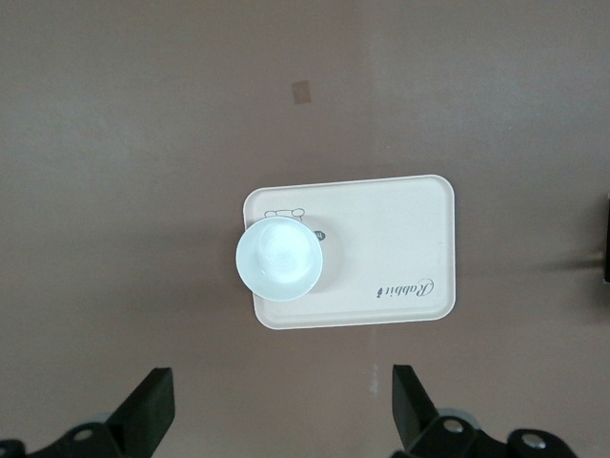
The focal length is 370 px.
1. how much to move the arm left or right and up or down so it lines up with the tray at <399, 248>
Report lengths in centimetres. Roughly is fine. Spell it out.
fifteen centimetres to the right, one centimetre up
2. In this image, how far are the gripper's fingertips from the bowl at <278, 258>, in centimetres? Roughly is fine. Spell it out.
thirty-eight centimetres
3. How far ahead of the fingertips, in the direction they point, is the tray at <399, 248>, in centimetres? Roughly is fine. Spell it out.
thirty-nine centimetres
